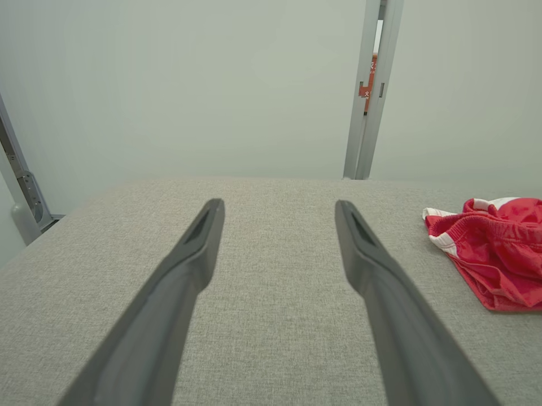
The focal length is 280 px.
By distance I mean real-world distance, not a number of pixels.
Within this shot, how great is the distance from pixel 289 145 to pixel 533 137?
66.1 cm

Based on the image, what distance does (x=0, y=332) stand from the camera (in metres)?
0.228

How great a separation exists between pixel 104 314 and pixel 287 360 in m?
0.167

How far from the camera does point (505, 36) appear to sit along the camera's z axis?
60.4 cm

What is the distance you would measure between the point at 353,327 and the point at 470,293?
125mm

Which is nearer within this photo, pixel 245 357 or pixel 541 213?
pixel 245 357

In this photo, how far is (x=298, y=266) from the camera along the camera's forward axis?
289 millimetres

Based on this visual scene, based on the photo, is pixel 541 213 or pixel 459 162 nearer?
pixel 541 213

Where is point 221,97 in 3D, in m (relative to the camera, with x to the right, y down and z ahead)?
(-0.128, -0.277, 0.704)

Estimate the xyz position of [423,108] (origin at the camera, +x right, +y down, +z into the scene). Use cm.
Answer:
(39.4, -24.4, 69.7)

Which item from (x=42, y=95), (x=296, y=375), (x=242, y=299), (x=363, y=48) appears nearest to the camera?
(x=296, y=375)

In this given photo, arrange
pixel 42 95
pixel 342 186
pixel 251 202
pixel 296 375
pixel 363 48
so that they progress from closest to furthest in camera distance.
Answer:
pixel 296 375
pixel 251 202
pixel 342 186
pixel 363 48
pixel 42 95

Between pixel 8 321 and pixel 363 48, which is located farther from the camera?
pixel 363 48

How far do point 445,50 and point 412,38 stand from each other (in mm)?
88

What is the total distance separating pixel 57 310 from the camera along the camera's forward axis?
24.7 centimetres

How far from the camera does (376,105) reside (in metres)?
0.699

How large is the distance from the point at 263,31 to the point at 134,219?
1.717ft

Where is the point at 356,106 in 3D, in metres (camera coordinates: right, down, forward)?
(0.223, -0.251, 0.705)

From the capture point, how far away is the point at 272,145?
766 mm

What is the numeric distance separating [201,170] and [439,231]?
0.655 meters

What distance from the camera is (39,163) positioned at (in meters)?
0.826

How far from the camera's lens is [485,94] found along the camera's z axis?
2.200ft

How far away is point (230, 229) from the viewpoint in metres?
0.345
